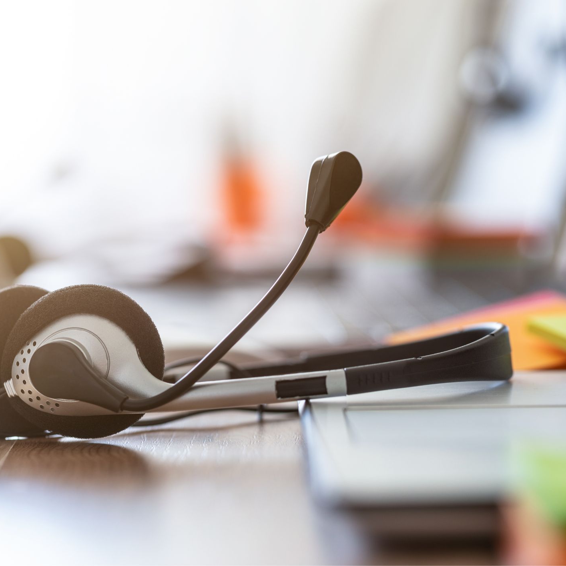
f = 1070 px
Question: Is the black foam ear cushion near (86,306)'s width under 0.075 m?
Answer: yes

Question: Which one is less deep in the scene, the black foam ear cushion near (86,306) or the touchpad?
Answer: touchpad

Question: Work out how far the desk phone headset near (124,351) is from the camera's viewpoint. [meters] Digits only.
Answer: 0.38

